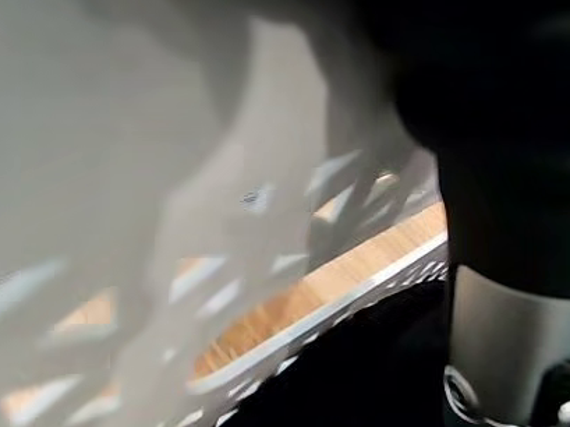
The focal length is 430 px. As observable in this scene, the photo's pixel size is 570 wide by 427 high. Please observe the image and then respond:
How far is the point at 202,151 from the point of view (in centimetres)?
7.8

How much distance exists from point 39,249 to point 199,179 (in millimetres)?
28

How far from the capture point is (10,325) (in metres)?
0.072

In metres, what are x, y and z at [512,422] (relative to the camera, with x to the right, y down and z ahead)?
(0.058, 0.054, 0.107)

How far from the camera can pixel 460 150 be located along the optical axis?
0.072m

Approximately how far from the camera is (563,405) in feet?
0.319

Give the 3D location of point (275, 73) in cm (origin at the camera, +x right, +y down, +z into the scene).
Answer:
(-0.2, -2.5, 7.9)

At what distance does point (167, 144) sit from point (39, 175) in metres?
0.019

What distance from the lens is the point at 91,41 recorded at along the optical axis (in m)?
0.058

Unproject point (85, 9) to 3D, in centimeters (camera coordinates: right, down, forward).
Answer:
(-2.5, -2.5, 5.6)

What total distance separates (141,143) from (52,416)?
2.62 inches

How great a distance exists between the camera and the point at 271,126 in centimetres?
8.5

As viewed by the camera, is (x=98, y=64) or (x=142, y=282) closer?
(x=98, y=64)

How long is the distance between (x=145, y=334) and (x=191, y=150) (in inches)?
1.82

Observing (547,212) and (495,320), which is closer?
(547,212)

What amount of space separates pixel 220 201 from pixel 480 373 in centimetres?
7.6

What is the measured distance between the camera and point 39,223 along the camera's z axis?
0.066 m

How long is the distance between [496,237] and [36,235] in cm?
7.8

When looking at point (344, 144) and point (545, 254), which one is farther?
point (344, 144)

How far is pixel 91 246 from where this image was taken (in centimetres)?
7.4

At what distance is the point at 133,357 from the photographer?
0.327 feet
